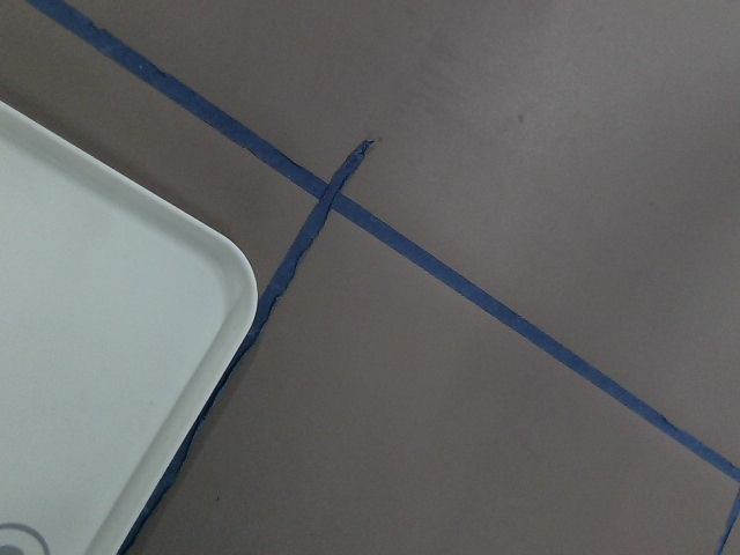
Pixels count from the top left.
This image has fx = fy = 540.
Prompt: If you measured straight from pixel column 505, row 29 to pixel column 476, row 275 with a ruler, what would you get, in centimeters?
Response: 15.2 centimeters

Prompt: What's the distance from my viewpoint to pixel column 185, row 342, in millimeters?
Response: 260 millimeters

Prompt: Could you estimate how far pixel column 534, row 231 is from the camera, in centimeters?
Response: 34.0 centimeters

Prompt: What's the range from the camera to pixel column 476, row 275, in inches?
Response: 12.8 inches

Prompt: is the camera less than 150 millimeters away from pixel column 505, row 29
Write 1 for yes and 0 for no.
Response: 0

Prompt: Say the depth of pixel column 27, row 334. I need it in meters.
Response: 0.236 meters

